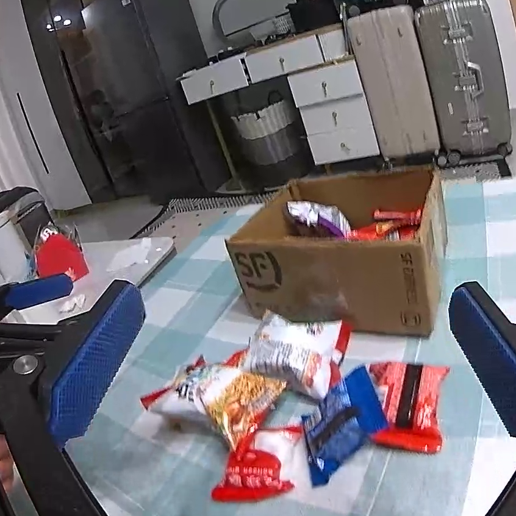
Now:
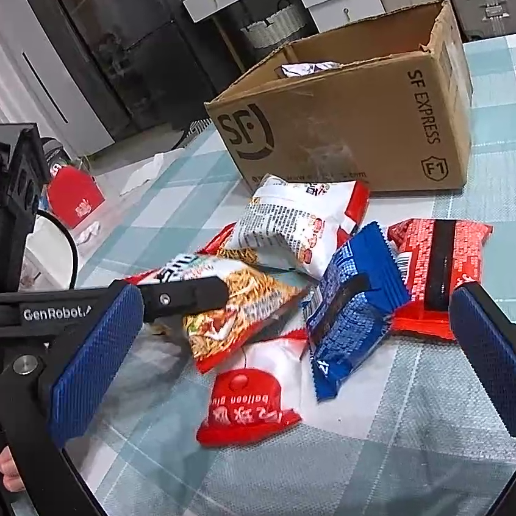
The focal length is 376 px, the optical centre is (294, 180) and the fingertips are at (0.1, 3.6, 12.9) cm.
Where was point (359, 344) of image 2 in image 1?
[348, 450]
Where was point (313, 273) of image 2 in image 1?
[313, 394]
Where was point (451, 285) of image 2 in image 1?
[415, 413]
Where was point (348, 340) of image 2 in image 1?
[340, 447]
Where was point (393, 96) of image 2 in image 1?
[385, 265]
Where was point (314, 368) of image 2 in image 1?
[311, 461]
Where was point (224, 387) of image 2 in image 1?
[237, 460]
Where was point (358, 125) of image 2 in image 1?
[354, 281]
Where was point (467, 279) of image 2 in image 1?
[427, 410]
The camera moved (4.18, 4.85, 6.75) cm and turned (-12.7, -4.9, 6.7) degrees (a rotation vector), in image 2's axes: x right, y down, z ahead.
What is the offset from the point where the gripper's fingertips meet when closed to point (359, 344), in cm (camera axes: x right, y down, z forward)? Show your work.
Match in image 1: (348, 450)
Lens distortion: too large to triangulate
Estimated depth ≈ 16.5 cm
Right of the camera ≈ 3.1 cm
Down from the camera ≈ 7.8 cm
Offset = (right, down, depth) - fingertips = (3.1, 7.8, 16.5) - (0.1, 3.6, 12.9) = (3.0, 4.2, 3.6) cm
Would the fingertips close on that exact spot? no
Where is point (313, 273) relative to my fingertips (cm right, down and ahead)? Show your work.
Match in image 1: (313, 394)
Lens distortion: too large to triangulate
Estimated depth ≈ 23.2 cm
Right of the camera ≈ 1.2 cm
Down from the camera ≈ 5.9 cm
Offset = (right, down, depth) - fingertips = (1.2, 5.9, 23.2) - (0.1, 3.6, 12.9) = (1.1, 2.3, 10.3) cm
Would the fingertips close on that exact spot? no
